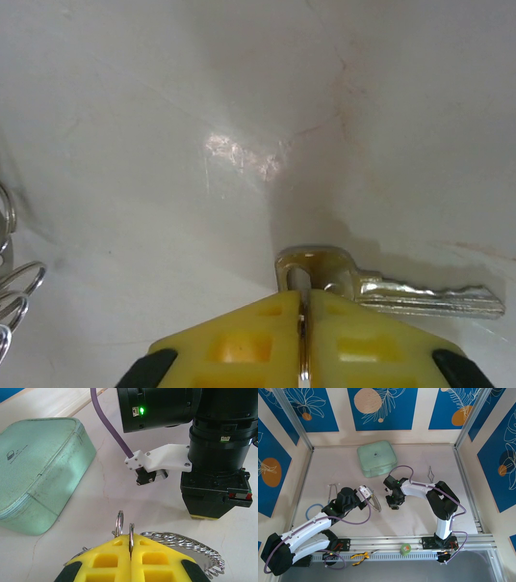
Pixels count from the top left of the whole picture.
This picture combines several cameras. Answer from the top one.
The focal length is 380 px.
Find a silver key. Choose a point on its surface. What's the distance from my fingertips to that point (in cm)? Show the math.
Where the fingertips would meet: pixel (305, 309), depth ≈ 9.4 cm
Silver key: pixel (407, 296), depth ≈ 9.0 cm
Ahead = object depth − fingertip depth = 9.0 − 9.4 = -0.4 cm
Right of the fingertips ≈ 2.4 cm
Down from the fingertips ≈ -0.4 cm
Straight-line distance = √(ahead² + right² + down²) = √((-0.4)² + 2.4² + (-0.4)²) = 2.5 cm
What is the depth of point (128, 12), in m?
0.08
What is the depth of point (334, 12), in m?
0.07
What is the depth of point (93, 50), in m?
0.09
